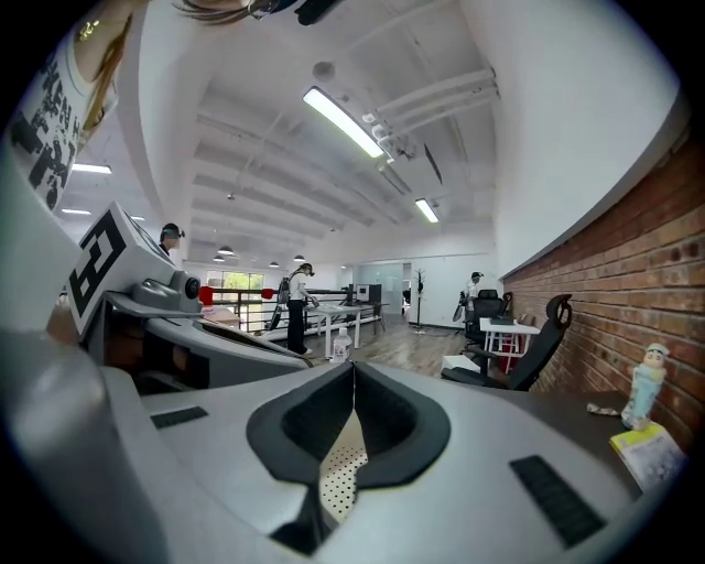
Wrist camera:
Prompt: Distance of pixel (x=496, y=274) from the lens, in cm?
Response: roughly 360 centimeters

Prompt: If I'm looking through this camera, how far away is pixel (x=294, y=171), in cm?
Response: roughly 318 centimeters

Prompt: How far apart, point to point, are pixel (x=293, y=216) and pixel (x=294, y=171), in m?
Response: roughly 2.33 meters

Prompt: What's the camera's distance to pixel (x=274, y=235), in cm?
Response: roughly 577 centimeters

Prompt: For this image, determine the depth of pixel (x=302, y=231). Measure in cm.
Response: roughly 581 centimeters

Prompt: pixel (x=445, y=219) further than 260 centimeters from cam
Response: yep

